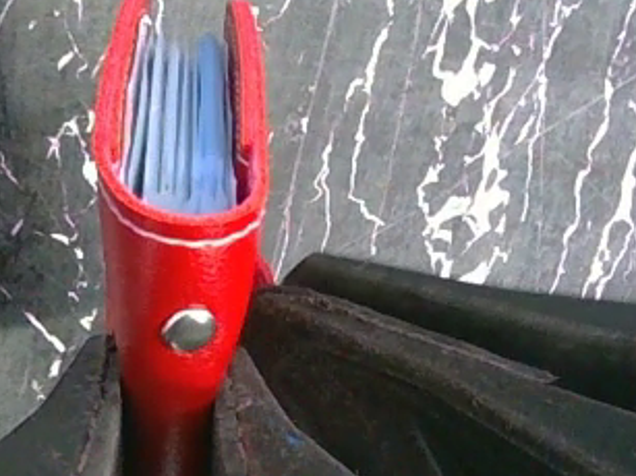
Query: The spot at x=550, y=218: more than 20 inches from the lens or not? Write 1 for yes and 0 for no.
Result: 0
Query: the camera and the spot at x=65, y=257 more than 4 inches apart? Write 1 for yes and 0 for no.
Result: 1
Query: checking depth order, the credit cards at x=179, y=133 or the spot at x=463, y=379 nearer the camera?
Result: credit cards at x=179, y=133
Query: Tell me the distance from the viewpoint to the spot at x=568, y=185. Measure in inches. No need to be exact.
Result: 15
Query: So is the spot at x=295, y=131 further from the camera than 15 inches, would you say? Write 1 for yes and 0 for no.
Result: 0
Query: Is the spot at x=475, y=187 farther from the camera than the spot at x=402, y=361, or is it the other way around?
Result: spot at x=475, y=187
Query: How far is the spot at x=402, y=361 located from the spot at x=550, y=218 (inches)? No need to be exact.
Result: 10
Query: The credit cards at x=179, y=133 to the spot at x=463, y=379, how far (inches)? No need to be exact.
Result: 2
